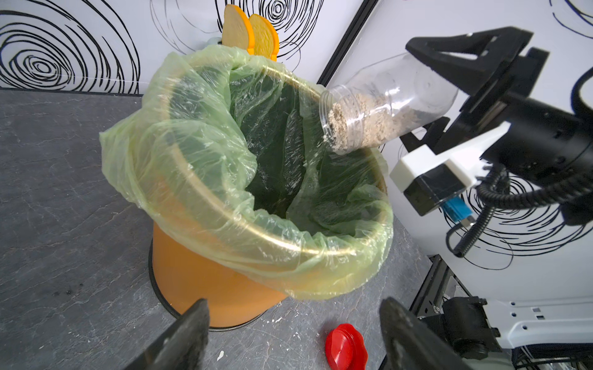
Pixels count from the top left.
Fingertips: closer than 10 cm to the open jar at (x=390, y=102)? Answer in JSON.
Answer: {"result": false}
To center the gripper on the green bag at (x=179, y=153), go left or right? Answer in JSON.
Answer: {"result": "left"}
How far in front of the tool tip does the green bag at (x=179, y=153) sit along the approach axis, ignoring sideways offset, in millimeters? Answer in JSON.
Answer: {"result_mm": 51}
